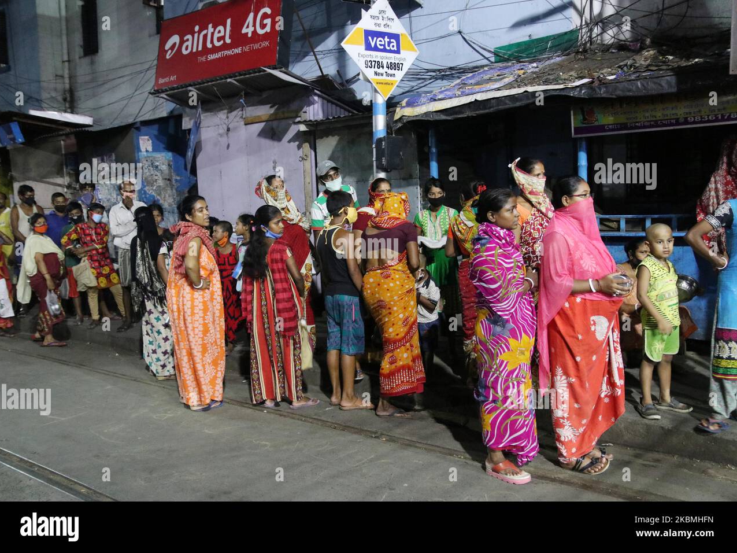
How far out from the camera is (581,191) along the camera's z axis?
3.98 metres

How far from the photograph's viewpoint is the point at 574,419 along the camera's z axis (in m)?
4.03

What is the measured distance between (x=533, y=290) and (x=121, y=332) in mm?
6539

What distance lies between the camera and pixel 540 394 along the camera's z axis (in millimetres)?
4186

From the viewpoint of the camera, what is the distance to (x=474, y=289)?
564 centimetres

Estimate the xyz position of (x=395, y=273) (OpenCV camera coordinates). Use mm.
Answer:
(219, -26, 5196)

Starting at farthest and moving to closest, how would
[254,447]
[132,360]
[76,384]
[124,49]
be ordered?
1. [124,49]
2. [132,360]
3. [76,384]
4. [254,447]

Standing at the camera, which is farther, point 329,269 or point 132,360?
point 132,360

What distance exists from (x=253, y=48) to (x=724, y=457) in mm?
9094

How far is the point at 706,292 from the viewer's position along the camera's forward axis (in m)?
6.66

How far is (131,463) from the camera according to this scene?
4578 mm

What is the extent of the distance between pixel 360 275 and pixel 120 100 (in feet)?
37.2

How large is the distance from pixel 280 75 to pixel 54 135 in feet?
24.0

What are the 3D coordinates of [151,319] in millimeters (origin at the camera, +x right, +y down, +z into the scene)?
(-2503, 489, 7280)

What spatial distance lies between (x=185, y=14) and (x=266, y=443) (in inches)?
382

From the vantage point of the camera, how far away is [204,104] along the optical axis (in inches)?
478

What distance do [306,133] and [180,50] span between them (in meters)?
3.20

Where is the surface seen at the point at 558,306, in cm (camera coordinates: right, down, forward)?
(118, 19, 393)

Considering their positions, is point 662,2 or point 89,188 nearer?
point 662,2

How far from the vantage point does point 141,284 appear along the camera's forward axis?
7.25 m

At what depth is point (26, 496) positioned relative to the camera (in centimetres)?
401
